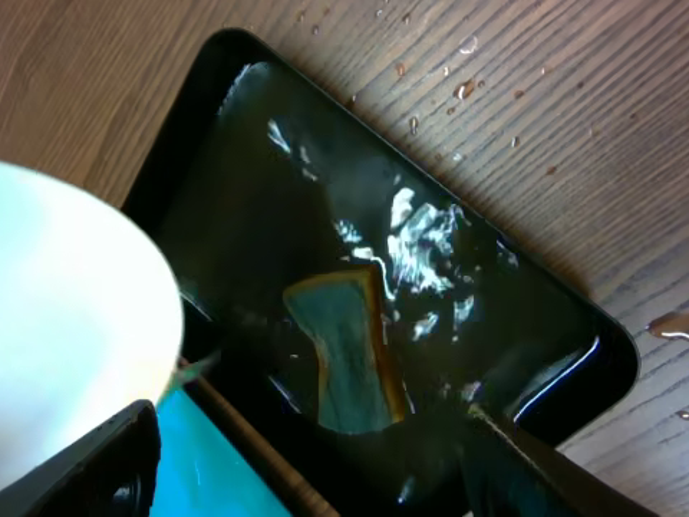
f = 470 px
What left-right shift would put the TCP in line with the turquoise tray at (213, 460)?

Should be 7.6 centimetres left.

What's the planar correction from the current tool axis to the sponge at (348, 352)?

Move the gripper 2.4 centimetres right and 10.5 centimetres down.

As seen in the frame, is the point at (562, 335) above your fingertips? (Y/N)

Y.

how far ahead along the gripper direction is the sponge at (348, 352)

Something like 17.0 centimetres.

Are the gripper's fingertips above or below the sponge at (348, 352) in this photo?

In the photo, the gripper's fingertips are below the sponge at (348, 352).

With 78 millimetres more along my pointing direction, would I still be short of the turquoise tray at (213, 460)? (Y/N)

Y.

